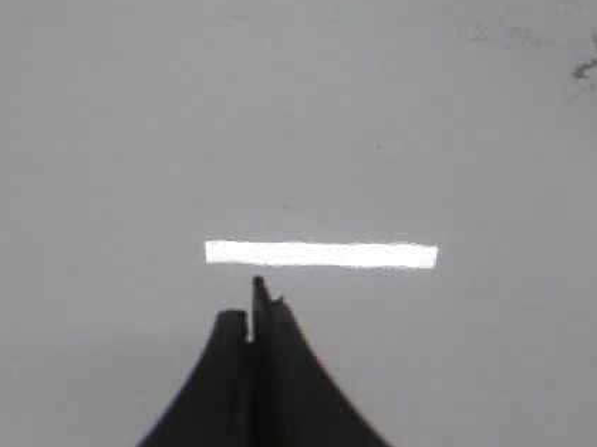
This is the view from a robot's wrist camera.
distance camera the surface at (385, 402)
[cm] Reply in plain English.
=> In camera coordinates, the surface at (385, 402) has a depth of 33.3 cm.
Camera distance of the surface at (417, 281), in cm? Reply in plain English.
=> The surface at (417, 281) is at a depth of 34.0 cm.
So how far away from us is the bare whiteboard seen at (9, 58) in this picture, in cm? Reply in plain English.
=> The bare whiteboard seen at (9, 58) appears at a camera distance of 34.2 cm.
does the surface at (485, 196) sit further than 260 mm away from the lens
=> Yes.
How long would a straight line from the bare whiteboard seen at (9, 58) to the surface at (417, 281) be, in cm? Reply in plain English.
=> As the crow flies, the bare whiteboard seen at (9, 58) to the surface at (417, 281) is 23.1 cm.
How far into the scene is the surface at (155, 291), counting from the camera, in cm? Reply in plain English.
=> The distance from the camera to the surface at (155, 291) is 33.3 cm.
